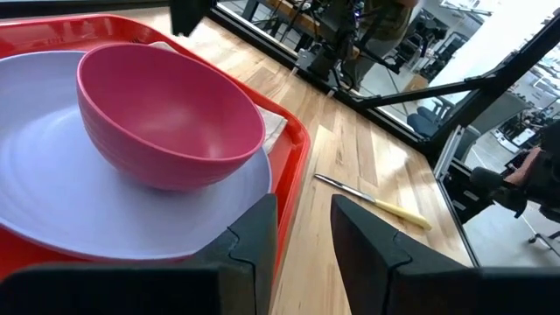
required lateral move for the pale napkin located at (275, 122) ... Left.
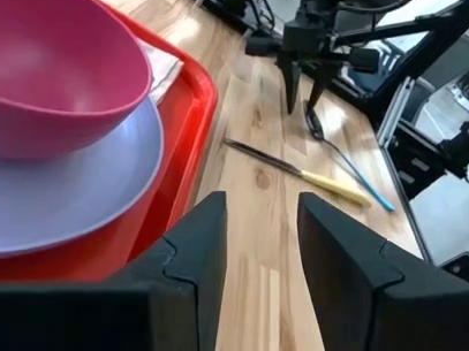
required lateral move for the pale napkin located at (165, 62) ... Left.
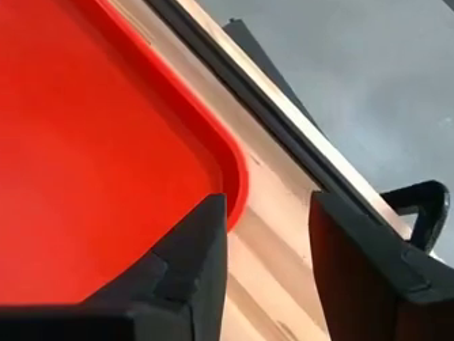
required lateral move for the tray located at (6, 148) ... Left.
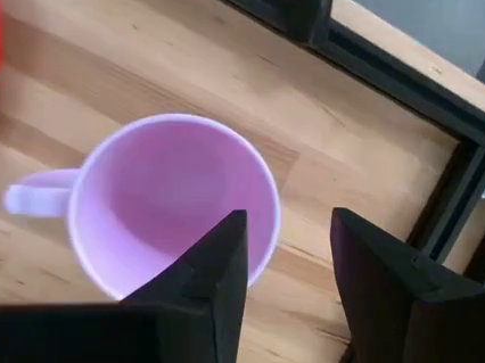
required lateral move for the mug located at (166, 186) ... Left.
